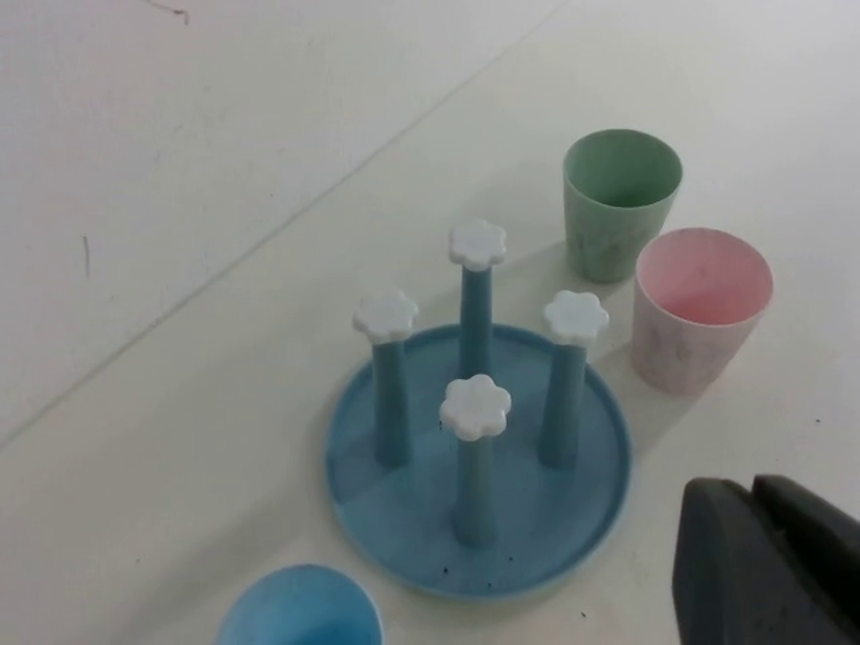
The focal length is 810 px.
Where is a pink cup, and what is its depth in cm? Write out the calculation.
Pixel: (703, 282)
Edges: (698, 391), (707, 229)
Size in pixels = √((707 − 698)² + (391 − 229)²) = 162 px
Actual size ≈ 10.4 cm
Distance = focal length × actual size ÷ size in pixels = 810 × 10.4 ÷ 162 = 52.0 cm
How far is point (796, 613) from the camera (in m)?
0.077
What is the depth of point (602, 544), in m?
0.478
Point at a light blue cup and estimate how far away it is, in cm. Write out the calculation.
Pixel: (305, 604)
Edges: (234, 604), (374, 604)
Size in pixels = 374 − 234 = 140 px
Actual size ≈ 7.0 cm
Distance = focal length × actual size ÷ size in pixels = 810 × 7.0 ÷ 140 = 40.5 cm
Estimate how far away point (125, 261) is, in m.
0.572
